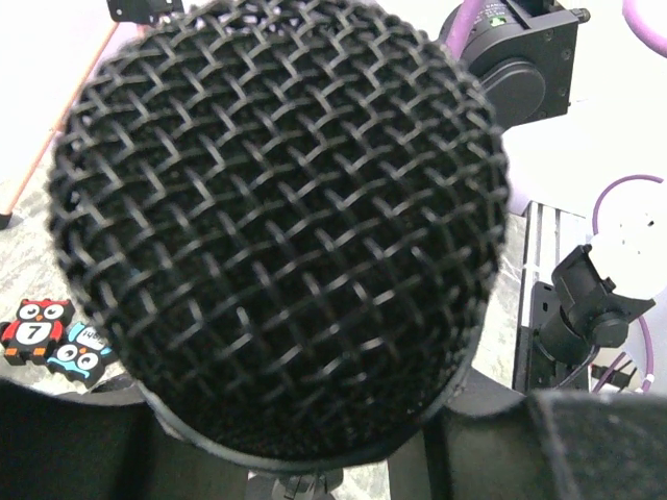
farther of the spot at <586, 292> and the spot at <594, 85> = the spot at <594, 85>
measured distance the spot at <19, 108> to the spot at <586, 292> = 72.4 cm
d(the spot at <594, 85>, the spot at <274, 453>) = 68.3 cm
